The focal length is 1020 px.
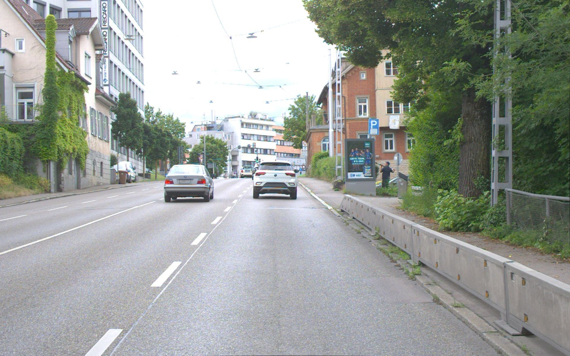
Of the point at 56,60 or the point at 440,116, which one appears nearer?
the point at 440,116

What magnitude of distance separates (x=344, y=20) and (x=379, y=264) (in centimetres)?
1022

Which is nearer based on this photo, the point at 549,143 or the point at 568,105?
the point at 568,105

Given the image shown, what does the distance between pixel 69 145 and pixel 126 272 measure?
4250 centimetres

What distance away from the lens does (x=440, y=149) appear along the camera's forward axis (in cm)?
2981

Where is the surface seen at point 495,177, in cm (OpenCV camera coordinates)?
(433, 6, 2069)

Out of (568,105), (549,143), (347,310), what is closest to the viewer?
(347,310)

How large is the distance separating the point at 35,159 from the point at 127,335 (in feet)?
152

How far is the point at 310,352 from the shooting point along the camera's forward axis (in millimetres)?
8067

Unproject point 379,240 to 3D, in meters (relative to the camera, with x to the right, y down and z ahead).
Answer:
(1.83, 1.26, 19.41)

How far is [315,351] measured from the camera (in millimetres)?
8124

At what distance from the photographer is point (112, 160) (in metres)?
71.6

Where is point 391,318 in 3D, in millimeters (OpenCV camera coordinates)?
(1059, 1397, 9945)

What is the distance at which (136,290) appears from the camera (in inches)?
462

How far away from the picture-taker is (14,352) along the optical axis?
8.13 m

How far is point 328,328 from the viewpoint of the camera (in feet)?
30.6

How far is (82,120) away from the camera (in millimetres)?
59945

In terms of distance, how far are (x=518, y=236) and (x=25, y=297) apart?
971cm

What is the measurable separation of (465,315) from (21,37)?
52458 mm

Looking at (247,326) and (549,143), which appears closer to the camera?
(247,326)

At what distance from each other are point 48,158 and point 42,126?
177 cm

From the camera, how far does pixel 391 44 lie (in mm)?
23493

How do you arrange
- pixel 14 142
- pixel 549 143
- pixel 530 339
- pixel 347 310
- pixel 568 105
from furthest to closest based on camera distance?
pixel 14 142, pixel 549 143, pixel 568 105, pixel 347 310, pixel 530 339
